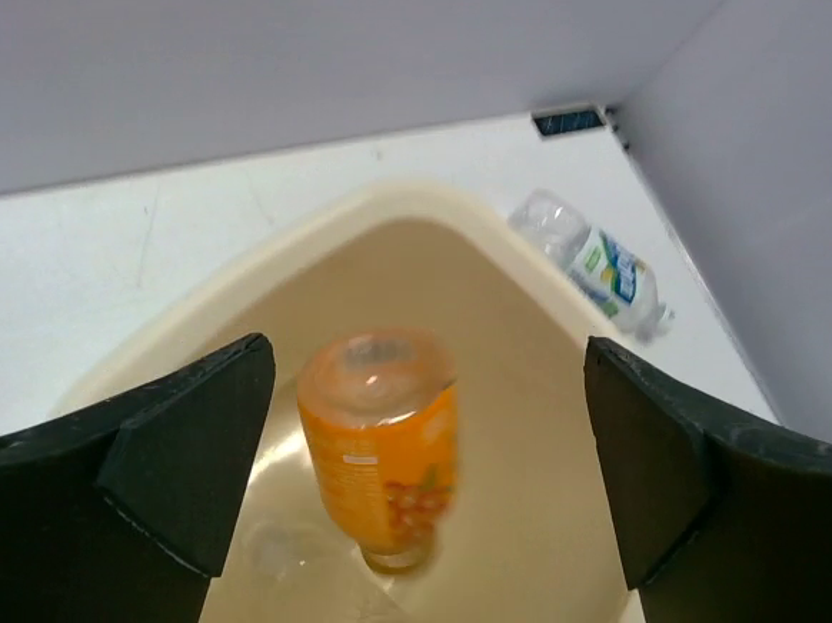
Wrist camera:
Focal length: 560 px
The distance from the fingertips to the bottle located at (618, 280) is 41.9cm.
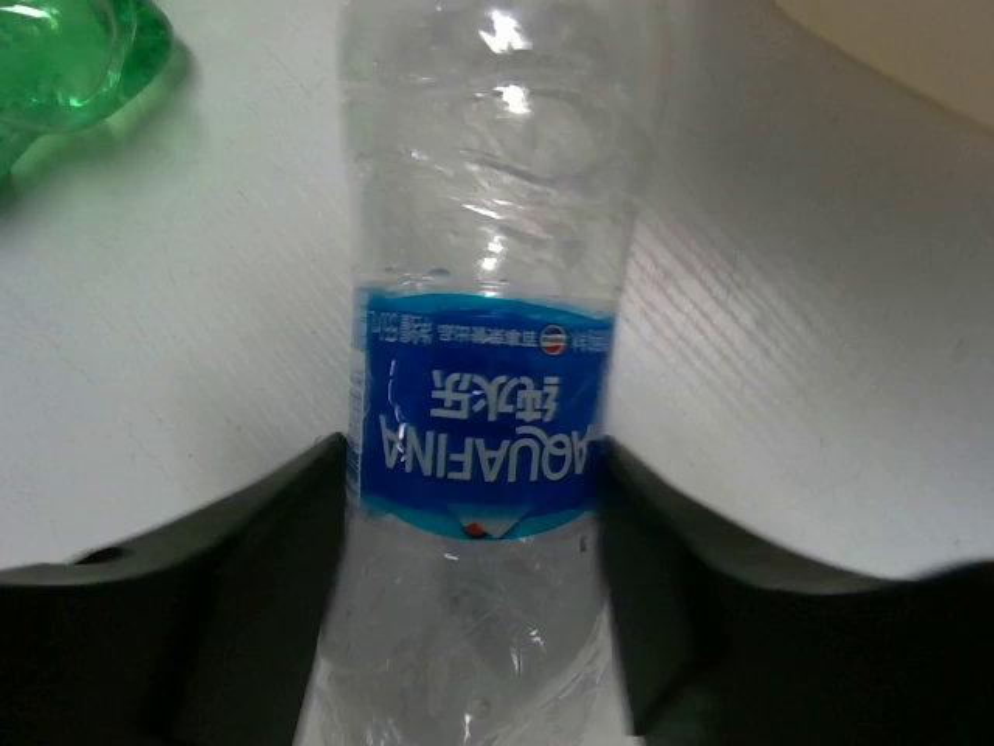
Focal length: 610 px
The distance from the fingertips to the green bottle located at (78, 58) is 14.1cm.
